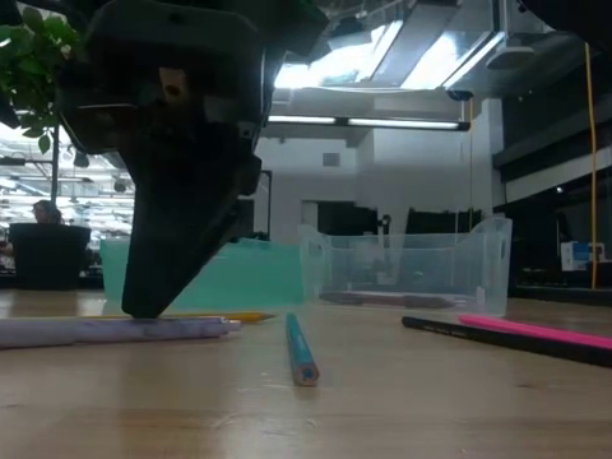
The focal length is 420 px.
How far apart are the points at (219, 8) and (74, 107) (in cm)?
10.0
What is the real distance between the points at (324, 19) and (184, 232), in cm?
17.1
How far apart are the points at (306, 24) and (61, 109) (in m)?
0.158
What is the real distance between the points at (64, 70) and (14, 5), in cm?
30.3
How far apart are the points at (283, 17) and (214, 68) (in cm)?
13.6
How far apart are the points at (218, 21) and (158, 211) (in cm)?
11.6
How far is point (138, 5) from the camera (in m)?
0.147
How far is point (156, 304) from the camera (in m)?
0.212
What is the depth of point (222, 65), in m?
0.141
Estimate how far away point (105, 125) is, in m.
0.232
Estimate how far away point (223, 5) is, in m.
0.237
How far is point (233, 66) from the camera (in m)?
0.141
